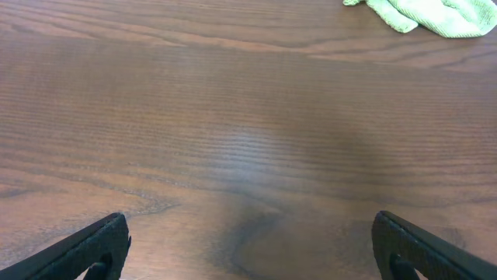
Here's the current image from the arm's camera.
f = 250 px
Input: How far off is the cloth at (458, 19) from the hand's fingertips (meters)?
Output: 0.379 meters
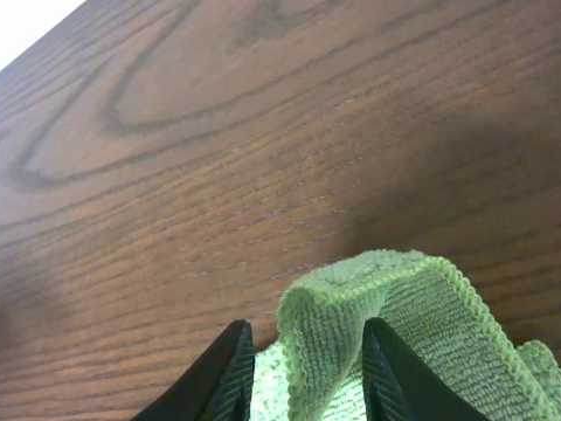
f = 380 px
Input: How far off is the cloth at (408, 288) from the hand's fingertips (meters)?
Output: 0.040 meters
